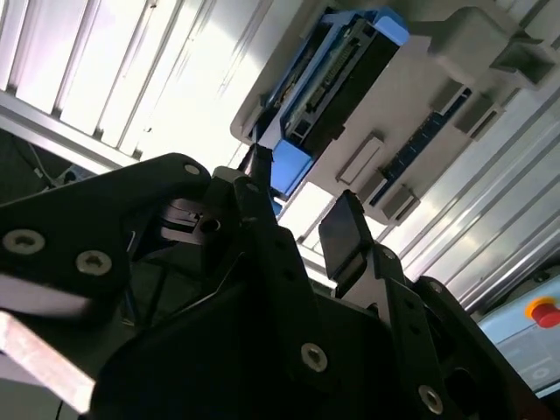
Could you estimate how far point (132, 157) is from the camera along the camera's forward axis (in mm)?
348

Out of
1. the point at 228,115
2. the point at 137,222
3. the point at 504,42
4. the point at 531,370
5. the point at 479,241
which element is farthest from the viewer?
the point at 531,370

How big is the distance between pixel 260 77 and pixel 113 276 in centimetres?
27.6

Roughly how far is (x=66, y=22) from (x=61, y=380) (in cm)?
32.3

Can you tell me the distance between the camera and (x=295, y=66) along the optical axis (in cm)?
27.2

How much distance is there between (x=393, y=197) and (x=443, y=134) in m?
0.079

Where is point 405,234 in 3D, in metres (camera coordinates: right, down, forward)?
(0.149, 0.031, 0.406)

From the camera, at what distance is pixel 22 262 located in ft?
0.197

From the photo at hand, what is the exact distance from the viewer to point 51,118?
0.322 meters

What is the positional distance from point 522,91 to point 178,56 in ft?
1.067

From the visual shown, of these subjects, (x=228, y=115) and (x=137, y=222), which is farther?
(x=228, y=115)

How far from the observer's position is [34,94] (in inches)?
12.31

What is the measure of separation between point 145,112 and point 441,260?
0.376 metres

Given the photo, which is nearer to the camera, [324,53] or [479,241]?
[324,53]

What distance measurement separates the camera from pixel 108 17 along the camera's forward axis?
0.286 meters

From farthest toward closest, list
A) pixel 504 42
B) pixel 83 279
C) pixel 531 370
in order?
pixel 531 370, pixel 504 42, pixel 83 279

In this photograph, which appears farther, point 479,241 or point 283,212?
point 479,241

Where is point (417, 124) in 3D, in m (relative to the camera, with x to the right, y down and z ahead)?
(0.134, -0.080, 0.333)

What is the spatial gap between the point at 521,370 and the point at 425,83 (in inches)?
17.23

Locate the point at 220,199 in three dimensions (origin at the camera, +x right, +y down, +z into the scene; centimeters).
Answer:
(-1.9, -0.2, 11.2)

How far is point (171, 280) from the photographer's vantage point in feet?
4.593

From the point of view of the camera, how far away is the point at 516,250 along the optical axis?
0.426 metres

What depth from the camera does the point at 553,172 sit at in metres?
0.376
